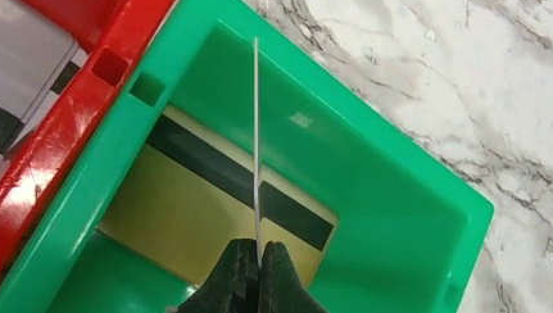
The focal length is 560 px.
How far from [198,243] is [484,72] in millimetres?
185

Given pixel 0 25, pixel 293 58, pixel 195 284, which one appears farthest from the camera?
pixel 195 284

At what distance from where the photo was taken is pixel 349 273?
0.693 feet

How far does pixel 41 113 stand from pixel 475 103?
0.699 feet

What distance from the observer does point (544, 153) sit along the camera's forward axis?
31.6cm

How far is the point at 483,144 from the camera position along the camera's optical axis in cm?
29.3

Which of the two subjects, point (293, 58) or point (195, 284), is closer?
point (293, 58)

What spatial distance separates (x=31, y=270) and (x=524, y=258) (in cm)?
26.3

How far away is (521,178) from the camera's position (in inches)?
11.99

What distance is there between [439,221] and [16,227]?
130mm

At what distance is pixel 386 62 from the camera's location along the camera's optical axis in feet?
0.886

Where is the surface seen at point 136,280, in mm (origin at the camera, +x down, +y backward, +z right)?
(45, -200, -51)

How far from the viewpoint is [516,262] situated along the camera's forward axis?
29.7cm

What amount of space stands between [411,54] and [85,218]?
19.9 centimetres

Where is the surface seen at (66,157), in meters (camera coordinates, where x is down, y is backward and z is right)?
(0.000, -0.125, -0.047)

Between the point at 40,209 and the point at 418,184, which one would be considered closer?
the point at 40,209

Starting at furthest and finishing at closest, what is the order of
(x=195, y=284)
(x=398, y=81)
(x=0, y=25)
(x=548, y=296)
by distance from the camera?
(x=548, y=296)
(x=398, y=81)
(x=195, y=284)
(x=0, y=25)

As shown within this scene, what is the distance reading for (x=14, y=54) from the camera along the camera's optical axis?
18.6 cm

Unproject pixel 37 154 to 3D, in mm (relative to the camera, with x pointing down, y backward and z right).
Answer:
(0, -123, -53)

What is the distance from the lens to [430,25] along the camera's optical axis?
0.935 ft

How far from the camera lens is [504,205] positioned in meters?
0.297

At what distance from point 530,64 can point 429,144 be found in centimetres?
9.2
